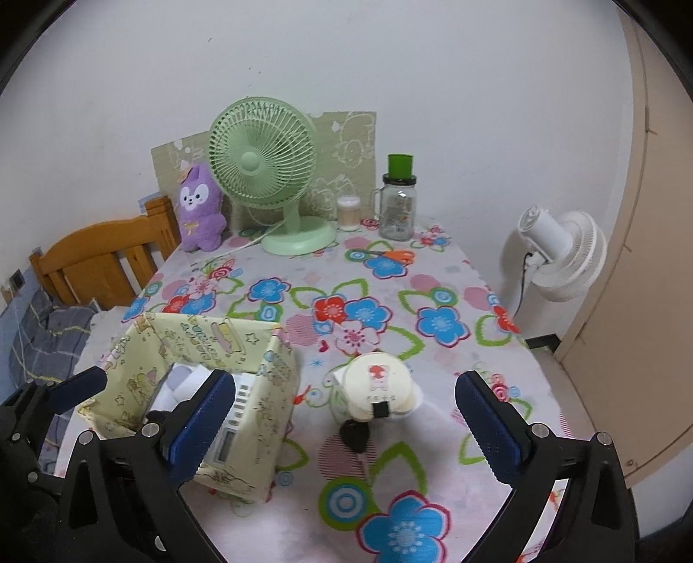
Operator: From this vantage point, how far off is the point at (x=445, y=134), in cm? Reply in plain English.
Robot: The distance from the camera to the point at (x=445, y=134) is 54.3 centimeters.
Operator: Give me the range from the camera to the white fan near (x=563, y=255). (in cm) Reply in plain English.
Robot: The camera sees the white fan near (x=563, y=255) at a depth of 53.5 centimeters.
Operator: Between the pale yellow fabric box near (x=268, y=380) and the point at (x=221, y=295), which is at greater depth? Reply in plain English.
Robot: Between the pale yellow fabric box near (x=268, y=380) and the point at (x=221, y=295), the more distant from the lens is the point at (x=221, y=295).
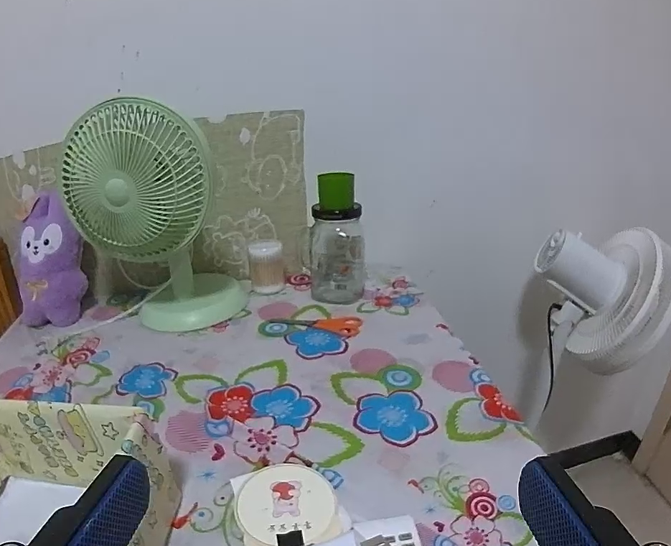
Operator: From this vantage point, how far off is the white floor fan near (x=611, y=289), in cm? Reply in plain English.
Robot: The distance from the camera to the white floor fan near (x=611, y=289) is 66.3 centimeters.
Operator: Give me the range from the camera to the point at (x=72, y=435). (in cm) Reply in plain English.
Robot: The camera sees the point at (x=72, y=435) at a depth of 27.9 centimeters.
Operator: Between the point at (x=132, y=191) and the point at (x=153, y=479), which is at greater depth? Reply in plain English.
Robot: Between the point at (x=132, y=191) and the point at (x=153, y=479), the more distant from the lens is the point at (x=132, y=191).
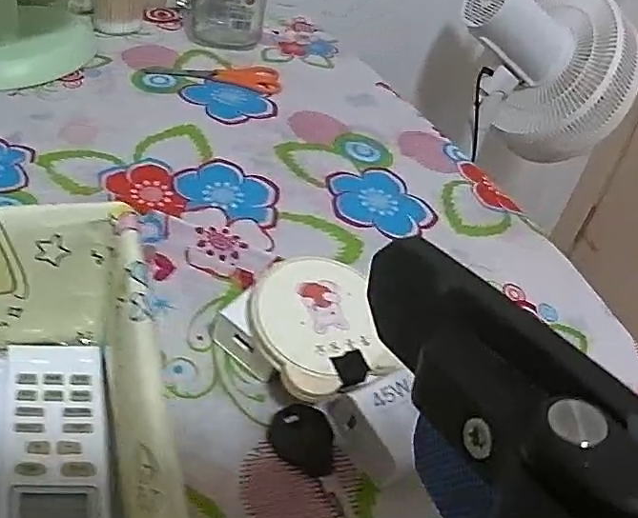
Operator: From this vantage point, how far off is the black car key near (x=301, y=439), in cm? Reply in plain English.
Robot: The distance from the camera to the black car key near (x=301, y=439) is 26.7 centimeters.
Operator: Give me the range from the camera to the round cream case near (x=316, y=329). (in cm) Reply in plain English.
Robot: The camera sees the round cream case near (x=316, y=329) at a depth of 28.2 centimeters.
Operator: Between the point at (x=171, y=385) and the white remote near (x=58, y=448), which is at greater depth? Reply in plain English.
Robot: Between the point at (x=171, y=385) and the white remote near (x=58, y=448), the more distant from the lens is the point at (x=171, y=385).
